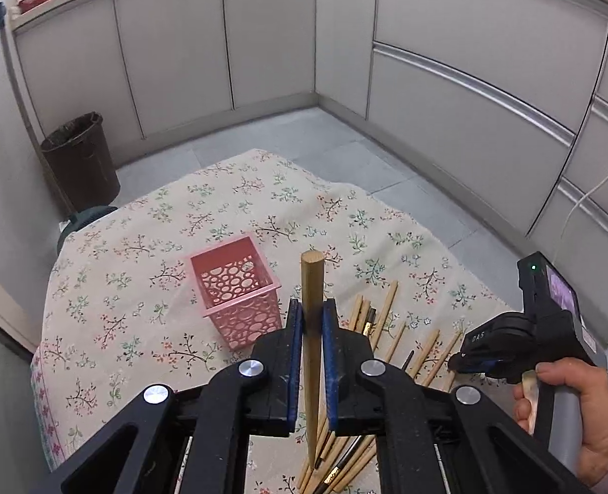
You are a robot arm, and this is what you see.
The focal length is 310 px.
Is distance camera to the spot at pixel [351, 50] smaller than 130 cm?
Yes
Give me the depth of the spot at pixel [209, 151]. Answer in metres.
1.13 m
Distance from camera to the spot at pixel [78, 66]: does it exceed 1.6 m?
No
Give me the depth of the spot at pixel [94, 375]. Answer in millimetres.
297 mm
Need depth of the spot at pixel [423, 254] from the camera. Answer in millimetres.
421 mm
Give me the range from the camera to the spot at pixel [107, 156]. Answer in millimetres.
875 mm
